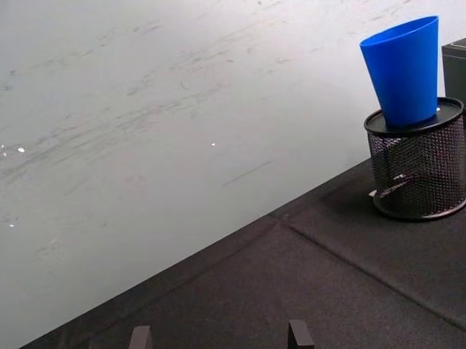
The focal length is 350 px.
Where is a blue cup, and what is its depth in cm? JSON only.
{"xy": [400, 54], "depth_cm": 28.9}
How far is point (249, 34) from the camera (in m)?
0.644
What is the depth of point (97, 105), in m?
0.603
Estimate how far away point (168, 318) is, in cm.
35.6
